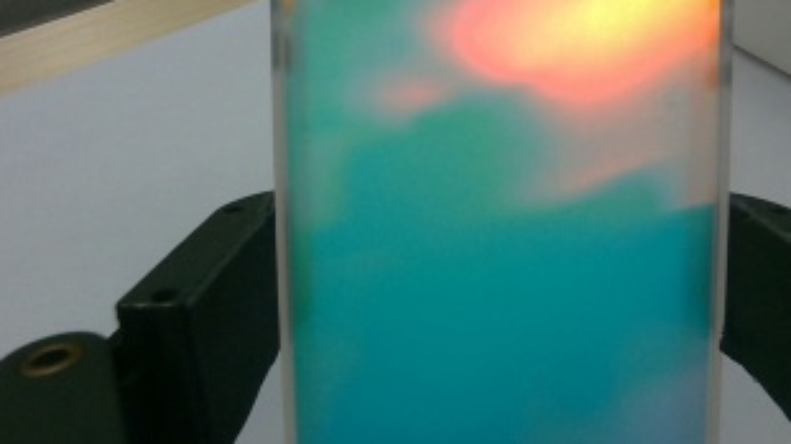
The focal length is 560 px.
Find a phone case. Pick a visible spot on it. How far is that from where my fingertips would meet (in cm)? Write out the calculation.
Where the fingertips would meet: at (498, 220), depth ≈ 11.4 cm
Phone case: at (503, 195), depth ≈ 7.5 cm
Ahead = object depth − fingertip depth = 7.5 − 11.4 = -3.9 cm
Right of the fingertips ≈ -0.3 cm
Down from the fingertips ≈ -0.6 cm
Straight-line distance = √(ahead² + right² + down²) = √((-3.9)² + (-0.3)² + (-0.6)²) = 4.0 cm
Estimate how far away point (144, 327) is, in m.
0.064
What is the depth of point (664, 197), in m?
0.075
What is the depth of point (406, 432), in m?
0.079
